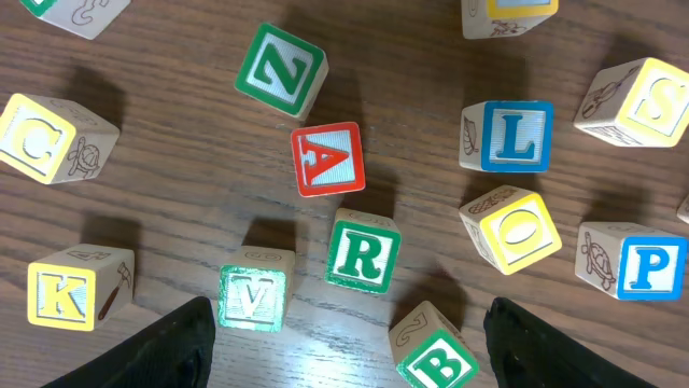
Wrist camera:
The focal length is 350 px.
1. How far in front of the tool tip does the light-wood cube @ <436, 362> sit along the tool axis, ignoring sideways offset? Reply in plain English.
The gripper's remaining advance to be level with the light-wood cube @ <436, 362> is 0.041 m.
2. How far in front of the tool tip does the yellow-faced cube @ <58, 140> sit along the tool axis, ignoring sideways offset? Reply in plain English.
The gripper's remaining advance to be level with the yellow-faced cube @ <58, 140> is 0.072 m.
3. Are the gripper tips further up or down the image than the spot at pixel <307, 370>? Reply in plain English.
In the image, the gripper tips appear further up.
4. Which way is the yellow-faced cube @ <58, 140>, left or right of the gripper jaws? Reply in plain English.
Aligning the TCP with the yellow-faced cube @ <58, 140> requires a shift to the left.
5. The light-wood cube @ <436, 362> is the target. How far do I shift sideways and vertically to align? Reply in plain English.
The end effector points straight at the light-wood cube @ <436, 362> after shifting 0.043 m right and 0.070 m down.
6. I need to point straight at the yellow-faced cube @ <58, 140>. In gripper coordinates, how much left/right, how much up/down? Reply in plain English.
The alignment correction needed for the yellow-faced cube @ <58, 140> in the end effector's frame is 0.122 m left and 0.028 m up.
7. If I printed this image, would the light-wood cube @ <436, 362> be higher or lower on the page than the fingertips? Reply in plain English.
The light-wood cube @ <436, 362> is lower in the image.
